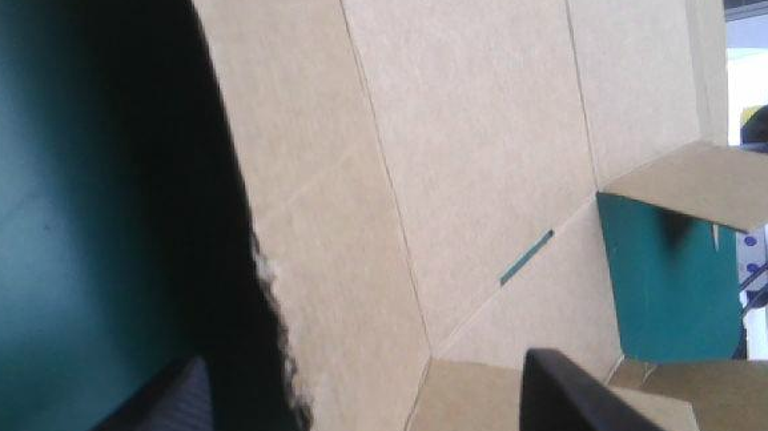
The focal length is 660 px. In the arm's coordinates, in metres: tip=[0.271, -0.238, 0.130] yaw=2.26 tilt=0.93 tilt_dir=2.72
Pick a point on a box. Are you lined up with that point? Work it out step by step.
Box: at (437, 103)
Spot straight below the gripper: (273, 381)
Error right in the picture ≈ 0.116 m
Error up in the picture ≈ 0.077 m
Picture right, in the arm's axes = (cos(yaw), sin(yaw)) = (cos(2.26), sin(2.26)) = (-0.636, 0.772)
Picture up, in the arm's axes = (-sin(yaw), cos(yaw)) = (-0.772, -0.636)
Move = error right * picture right + error up * picture up = 0.116 * (-0.636, 0.772) + 0.077 * (-0.772, -0.636) = (-0.133, 0.041) m
New position = tip + move = (0.271, -0.238) + (-0.133, 0.041) = (0.138, -0.197) m
Distance to move = sqrt((-0.133)^2 + 0.041^2) = 0.139 m
Lined up (within 0.02 m)? 0.139 >= 0.02, so no
